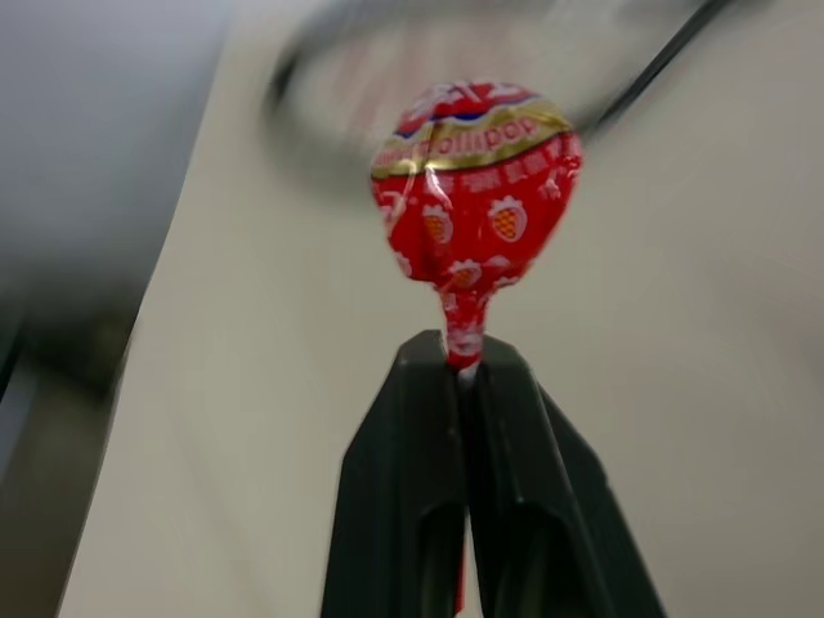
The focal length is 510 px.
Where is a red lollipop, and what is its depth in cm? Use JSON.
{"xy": [475, 193], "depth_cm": 7.2}
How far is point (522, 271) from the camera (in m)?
0.074
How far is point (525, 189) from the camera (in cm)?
7.2
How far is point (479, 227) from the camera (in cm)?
7.1
